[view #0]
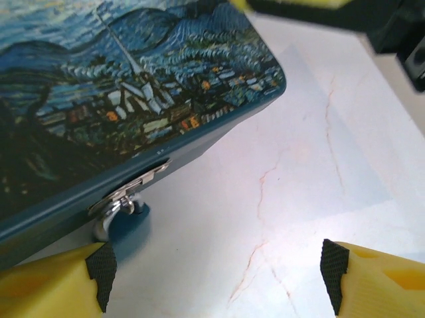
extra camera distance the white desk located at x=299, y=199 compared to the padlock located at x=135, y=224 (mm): 76
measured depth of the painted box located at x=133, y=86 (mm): 72
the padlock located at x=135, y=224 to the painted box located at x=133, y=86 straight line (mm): 83
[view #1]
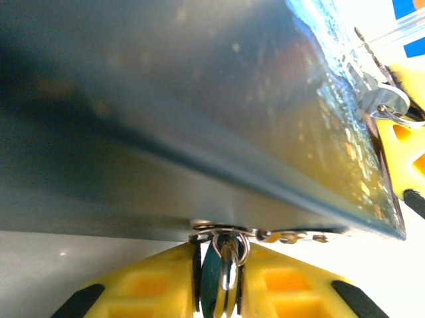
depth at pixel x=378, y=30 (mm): 567
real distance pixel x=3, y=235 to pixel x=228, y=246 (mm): 57
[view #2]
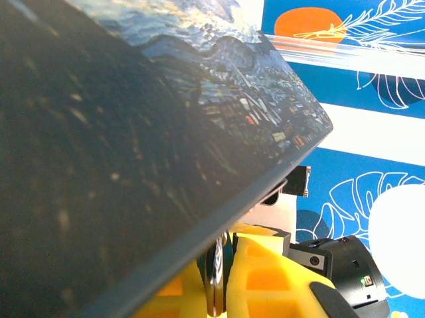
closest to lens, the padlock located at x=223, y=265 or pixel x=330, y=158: padlock located at x=223, y=265
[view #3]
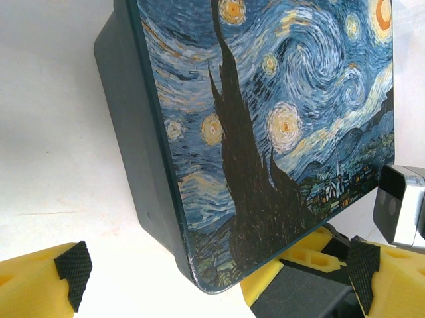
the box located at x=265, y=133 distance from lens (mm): 116
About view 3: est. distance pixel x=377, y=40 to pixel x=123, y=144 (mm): 163
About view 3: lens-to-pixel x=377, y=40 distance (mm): 158
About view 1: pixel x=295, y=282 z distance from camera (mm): 71
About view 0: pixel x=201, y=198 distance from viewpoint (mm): 160
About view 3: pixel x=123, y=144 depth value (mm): 142
